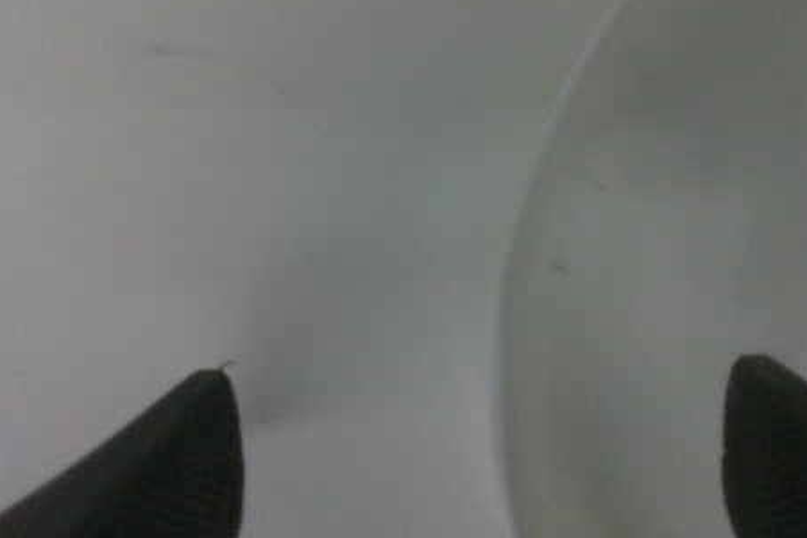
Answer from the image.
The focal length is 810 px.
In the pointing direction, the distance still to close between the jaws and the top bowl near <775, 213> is 4cm.
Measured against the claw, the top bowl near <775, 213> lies right.
